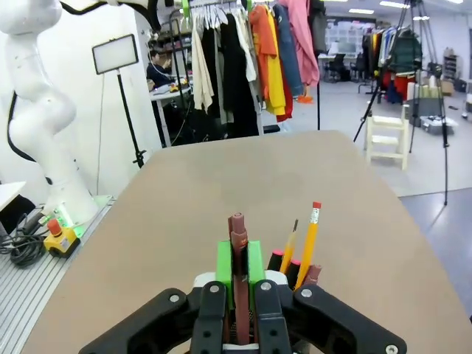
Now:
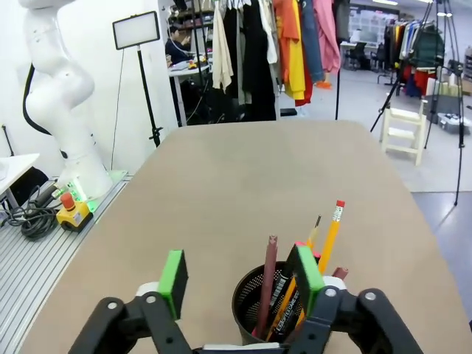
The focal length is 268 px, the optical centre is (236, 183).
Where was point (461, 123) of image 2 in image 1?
[443, 124]
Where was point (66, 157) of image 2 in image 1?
[50, 183]
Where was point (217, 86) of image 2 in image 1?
[199, 107]
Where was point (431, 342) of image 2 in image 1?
[431, 340]
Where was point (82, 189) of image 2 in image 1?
[69, 215]
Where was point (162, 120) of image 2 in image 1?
[145, 143]
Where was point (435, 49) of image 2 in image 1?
[412, 53]
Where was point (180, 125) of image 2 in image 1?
[163, 147]
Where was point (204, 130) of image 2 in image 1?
[186, 149]
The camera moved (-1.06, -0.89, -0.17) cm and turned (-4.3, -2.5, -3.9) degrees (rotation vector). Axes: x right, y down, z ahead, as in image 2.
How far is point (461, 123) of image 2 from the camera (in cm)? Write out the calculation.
Same point in image 1: (443, 124)
Lens distortion: too large to triangulate
Depth by eye ≈ 151.2 cm
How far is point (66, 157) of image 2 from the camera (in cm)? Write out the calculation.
Same point in image 1: (50, 183)
Lens distortion: too large to triangulate
Depth by eye ≈ 69.6 cm
